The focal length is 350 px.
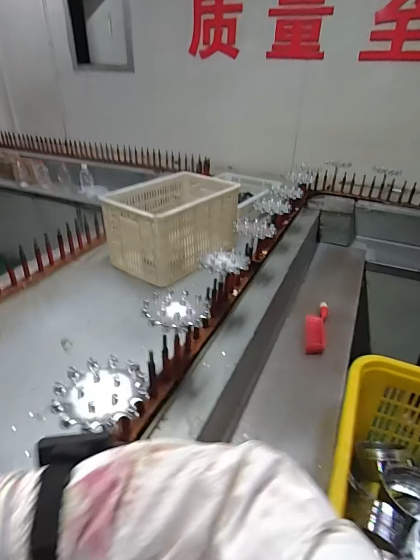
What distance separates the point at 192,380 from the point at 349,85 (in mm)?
1938

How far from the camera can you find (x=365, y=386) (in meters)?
1.028

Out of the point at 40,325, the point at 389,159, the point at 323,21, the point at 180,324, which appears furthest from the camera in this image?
the point at 323,21

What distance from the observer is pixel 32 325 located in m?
0.991

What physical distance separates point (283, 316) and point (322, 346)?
0.183 metres

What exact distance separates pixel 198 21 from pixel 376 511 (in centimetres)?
277.8

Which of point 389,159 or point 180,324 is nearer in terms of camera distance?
point 180,324

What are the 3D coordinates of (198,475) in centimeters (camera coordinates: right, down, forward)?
(-0.9, 15.6, 27.9)

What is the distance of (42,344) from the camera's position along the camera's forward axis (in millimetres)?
932

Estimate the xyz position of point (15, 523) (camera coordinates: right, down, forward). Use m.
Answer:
(-0.148, 0.185, 0.267)

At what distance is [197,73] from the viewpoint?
8.203 feet

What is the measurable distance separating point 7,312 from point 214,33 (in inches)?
89.37

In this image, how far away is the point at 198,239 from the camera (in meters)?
1.283

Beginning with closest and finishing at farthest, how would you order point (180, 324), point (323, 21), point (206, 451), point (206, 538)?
point (206, 538)
point (206, 451)
point (180, 324)
point (323, 21)

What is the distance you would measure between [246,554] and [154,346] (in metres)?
0.727

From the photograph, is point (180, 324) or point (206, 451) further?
point (180, 324)

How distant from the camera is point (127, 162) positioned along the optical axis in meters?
2.637

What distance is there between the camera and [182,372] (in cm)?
83.9

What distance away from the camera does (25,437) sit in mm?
716

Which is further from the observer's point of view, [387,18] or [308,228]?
[387,18]

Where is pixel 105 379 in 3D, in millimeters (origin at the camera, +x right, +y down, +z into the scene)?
(-179, 171, 602)

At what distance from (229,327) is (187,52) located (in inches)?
89.73

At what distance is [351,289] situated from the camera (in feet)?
4.885
